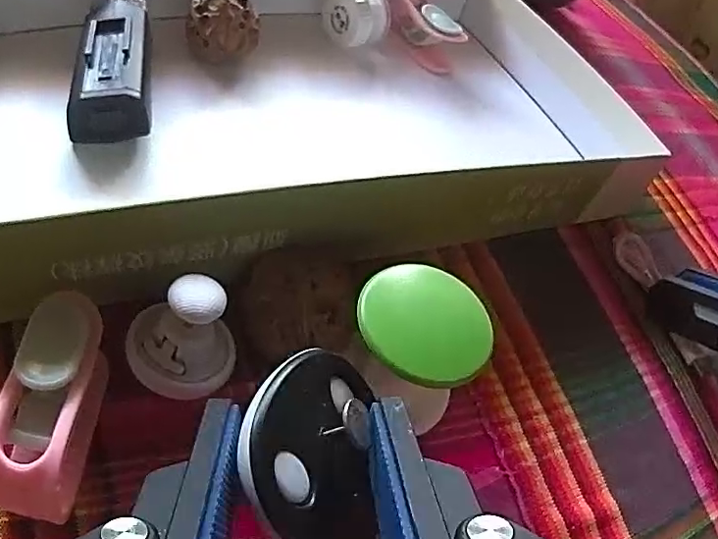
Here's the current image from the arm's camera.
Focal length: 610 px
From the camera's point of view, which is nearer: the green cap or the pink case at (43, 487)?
Looking at the green cap and the pink case at (43, 487), the camera sits closer to the pink case.
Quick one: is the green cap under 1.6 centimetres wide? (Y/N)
N.
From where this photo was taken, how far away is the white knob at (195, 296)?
The camera is separated from the white knob at (195, 296) by 12.5 centimetres.
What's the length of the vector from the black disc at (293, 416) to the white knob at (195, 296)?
The segment joining the black disc at (293, 416) and the white knob at (195, 296) has a length of 3.4 centimetres.
